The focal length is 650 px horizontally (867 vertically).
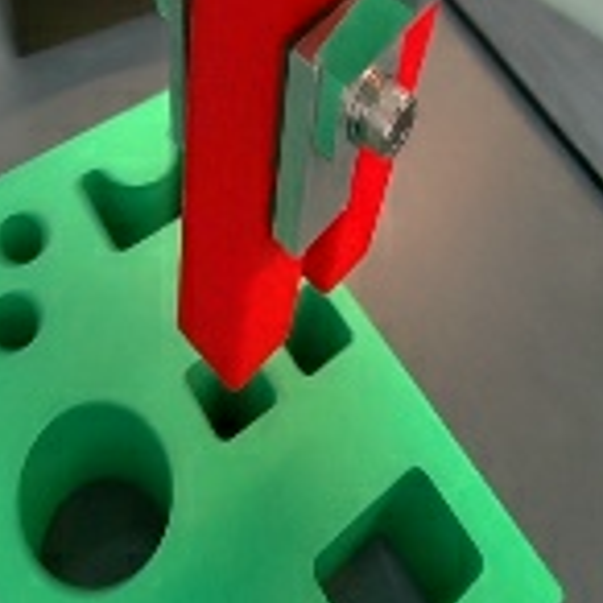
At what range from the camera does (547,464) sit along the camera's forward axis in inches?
12.21

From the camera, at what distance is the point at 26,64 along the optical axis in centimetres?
37.2

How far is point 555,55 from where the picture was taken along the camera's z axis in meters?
0.419

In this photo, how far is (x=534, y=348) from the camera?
1.112 ft

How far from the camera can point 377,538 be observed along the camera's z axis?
0.911ft

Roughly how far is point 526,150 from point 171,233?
23.8 cm

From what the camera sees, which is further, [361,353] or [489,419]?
[489,419]

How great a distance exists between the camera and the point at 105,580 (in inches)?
9.74

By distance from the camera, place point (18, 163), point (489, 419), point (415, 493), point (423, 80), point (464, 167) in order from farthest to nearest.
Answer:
point (423, 80) > point (464, 167) > point (18, 163) > point (489, 419) > point (415, 493)

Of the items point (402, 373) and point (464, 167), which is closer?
point (402, 373)

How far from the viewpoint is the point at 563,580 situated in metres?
0.286

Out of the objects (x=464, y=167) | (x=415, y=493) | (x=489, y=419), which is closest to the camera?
(x=415, y=493)

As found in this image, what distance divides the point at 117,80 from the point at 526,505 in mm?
279

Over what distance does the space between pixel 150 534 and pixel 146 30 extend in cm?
25.1

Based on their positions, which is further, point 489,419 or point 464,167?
point 464,167

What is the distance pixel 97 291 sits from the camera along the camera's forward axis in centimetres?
24.9

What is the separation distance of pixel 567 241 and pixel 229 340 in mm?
268

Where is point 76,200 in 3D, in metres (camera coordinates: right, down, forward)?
(-0.097, -0.033, 0.268)

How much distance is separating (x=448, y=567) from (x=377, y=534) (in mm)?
36

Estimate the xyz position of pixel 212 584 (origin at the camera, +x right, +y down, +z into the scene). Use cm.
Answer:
(-2.9, 6.9, 20.8)

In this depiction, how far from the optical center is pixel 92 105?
1.199ft

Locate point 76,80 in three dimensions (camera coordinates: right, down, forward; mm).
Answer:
(-135, -100, 373)

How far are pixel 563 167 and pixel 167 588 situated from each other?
0.310 meters
